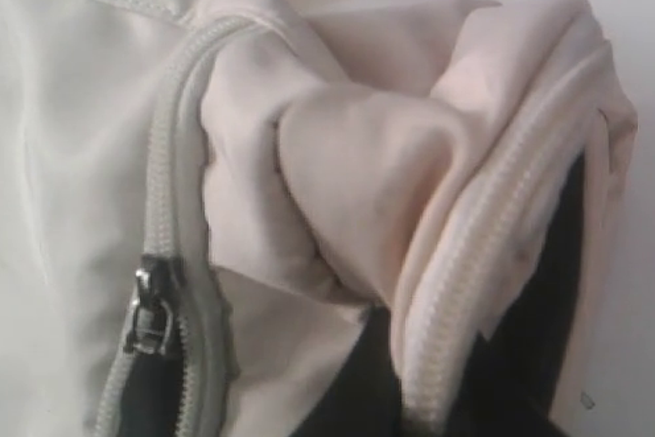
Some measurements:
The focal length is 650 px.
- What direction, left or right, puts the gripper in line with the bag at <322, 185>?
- left
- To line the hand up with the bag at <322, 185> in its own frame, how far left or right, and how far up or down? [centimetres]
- 2 cm left and 3 cm up
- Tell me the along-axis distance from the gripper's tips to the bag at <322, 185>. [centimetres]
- approx. 2 cm
